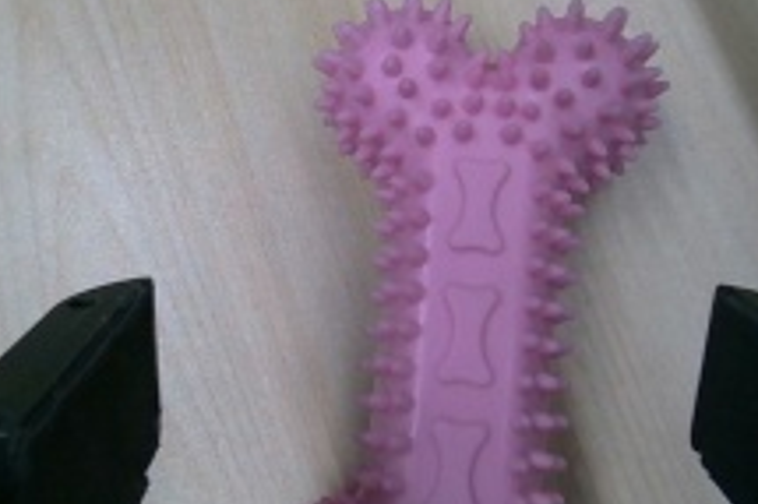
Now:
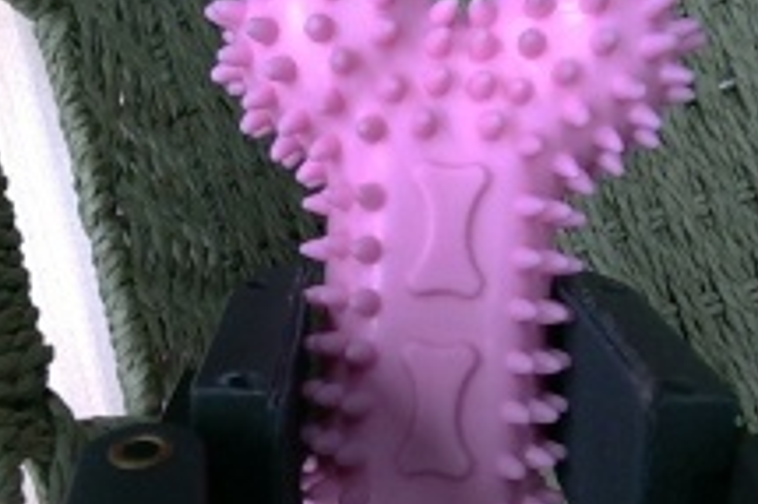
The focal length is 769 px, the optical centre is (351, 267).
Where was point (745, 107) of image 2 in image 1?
out of view
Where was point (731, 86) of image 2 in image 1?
out of view
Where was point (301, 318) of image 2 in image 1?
on the gripper
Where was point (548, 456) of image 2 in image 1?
on the gripper
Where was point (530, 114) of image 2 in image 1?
moved
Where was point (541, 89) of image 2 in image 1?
moved
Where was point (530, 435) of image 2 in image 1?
on the gripper
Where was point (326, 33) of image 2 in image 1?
moved
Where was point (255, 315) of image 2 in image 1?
on the gripper
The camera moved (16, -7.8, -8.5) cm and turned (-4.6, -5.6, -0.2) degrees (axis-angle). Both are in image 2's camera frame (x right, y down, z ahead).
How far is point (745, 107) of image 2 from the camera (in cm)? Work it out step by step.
In image 1: out of view, so can't triangulate
Estimated depth ≈ 18.9 cm
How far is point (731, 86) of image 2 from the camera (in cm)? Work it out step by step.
In image 1: out of view, so can't triangulate
Estimated depth ≈ 19.0 cm
